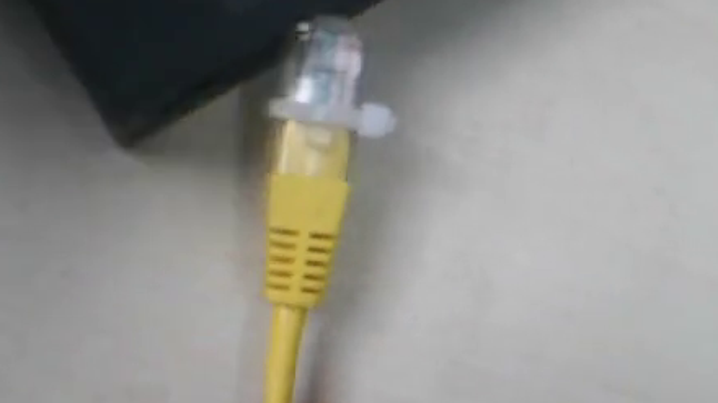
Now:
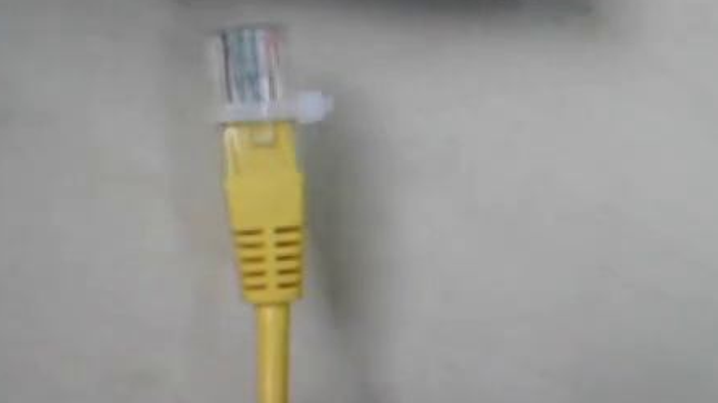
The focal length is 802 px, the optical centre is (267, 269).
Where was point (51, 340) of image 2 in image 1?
[55, 350]
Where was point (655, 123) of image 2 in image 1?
[716, 100]
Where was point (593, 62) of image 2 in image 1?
[638, 38]
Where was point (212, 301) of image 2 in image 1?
[232, 304]
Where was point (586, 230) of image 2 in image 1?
[652, 220]
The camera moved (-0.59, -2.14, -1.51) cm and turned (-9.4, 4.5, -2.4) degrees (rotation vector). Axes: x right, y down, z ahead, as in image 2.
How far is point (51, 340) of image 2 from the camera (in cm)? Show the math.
Same point in image 1: (55, 350)
Lens distortion: small
Corrected for the turn = (55, 350) rotated by (9.4, -4.5, 2.4) degrees = (-14, 208)
Disparity in y = 208 - 340 = -132 px
Pixels from centre = 208 - 269 = -61 px
Depth = (focal length · move down - pixels from centre · move ahead) / disparity = (802 · (-2.14) - (-61) · (-1.51)) / (-132) = (-1716.28 - 92.11) / (-132) = -1808.39 / (-132) = 13.7 cm
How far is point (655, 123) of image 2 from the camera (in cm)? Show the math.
Same point in image 1: (716, 100)
Lens distortion: small
Corrected for the turn = (716, 100) rotated by (9.4, -4.5, 2.4) degrees = (664, -15)
Disparity in y = -15 - 123 = -138 px
Pixels from centre = -15 - 269 = -284 px
Depth = (focal length · move down - pixels from centre · move ahead) / disparity = (802 · (-2.14) - (-284) · (-1.51)) / (-138) = (-1716.28 - 428.84) / (-138) = -2145.12 / (-138) = 15.5 cm
